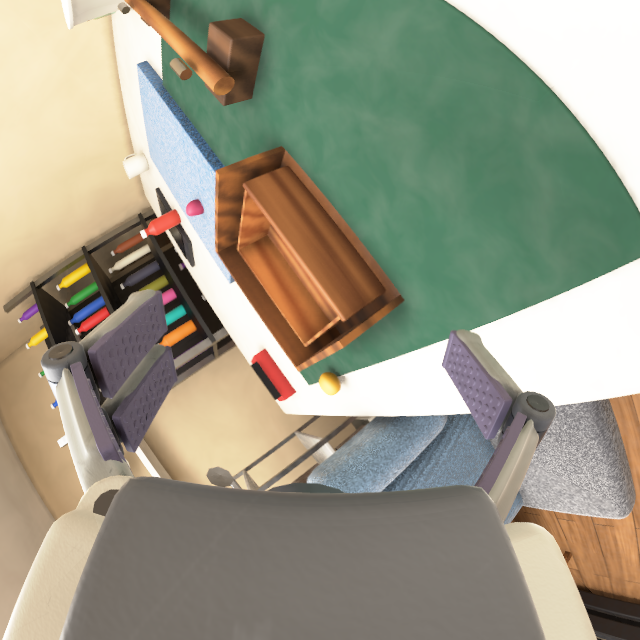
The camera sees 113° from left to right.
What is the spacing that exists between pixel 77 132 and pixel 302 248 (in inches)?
54.21

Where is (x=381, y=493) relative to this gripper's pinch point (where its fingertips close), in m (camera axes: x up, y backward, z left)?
(-0.003, 0.110, -0.010)

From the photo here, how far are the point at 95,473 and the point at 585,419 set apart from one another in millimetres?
643

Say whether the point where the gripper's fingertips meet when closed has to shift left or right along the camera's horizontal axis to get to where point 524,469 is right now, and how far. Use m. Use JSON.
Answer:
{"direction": "right", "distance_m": 0.060}

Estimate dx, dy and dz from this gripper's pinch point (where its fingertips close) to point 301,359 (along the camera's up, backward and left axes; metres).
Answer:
(-0.051, -0.360, 0.023)

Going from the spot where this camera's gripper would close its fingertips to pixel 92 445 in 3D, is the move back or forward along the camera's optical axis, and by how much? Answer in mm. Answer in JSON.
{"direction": "back", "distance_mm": 83}

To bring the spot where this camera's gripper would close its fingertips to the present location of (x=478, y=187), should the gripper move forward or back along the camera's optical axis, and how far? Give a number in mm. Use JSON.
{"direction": "forward", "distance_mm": 69}

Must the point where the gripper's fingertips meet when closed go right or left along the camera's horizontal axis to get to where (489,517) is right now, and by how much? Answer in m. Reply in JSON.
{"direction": "right", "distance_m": 0.018}

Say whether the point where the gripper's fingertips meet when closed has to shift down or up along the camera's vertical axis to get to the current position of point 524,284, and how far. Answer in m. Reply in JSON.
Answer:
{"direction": "up", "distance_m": 0.037}

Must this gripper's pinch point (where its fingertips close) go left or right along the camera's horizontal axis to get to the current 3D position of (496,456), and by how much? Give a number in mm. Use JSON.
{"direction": "right", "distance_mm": 49}

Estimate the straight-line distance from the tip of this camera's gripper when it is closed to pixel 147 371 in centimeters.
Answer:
6.6

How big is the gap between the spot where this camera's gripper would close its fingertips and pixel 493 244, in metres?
0.175

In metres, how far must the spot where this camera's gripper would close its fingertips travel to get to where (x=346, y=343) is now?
0.182

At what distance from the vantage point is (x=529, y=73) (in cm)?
12.1

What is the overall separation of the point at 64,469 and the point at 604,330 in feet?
9.016

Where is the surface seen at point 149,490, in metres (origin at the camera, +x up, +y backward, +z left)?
(-0.013, -0.020, 0.013)

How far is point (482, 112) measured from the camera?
0.163 meters

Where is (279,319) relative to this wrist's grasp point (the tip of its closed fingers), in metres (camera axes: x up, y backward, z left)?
(0.011, -0.368, 0.058)

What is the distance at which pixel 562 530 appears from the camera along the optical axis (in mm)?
1320

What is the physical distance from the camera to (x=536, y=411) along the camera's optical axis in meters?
0.081
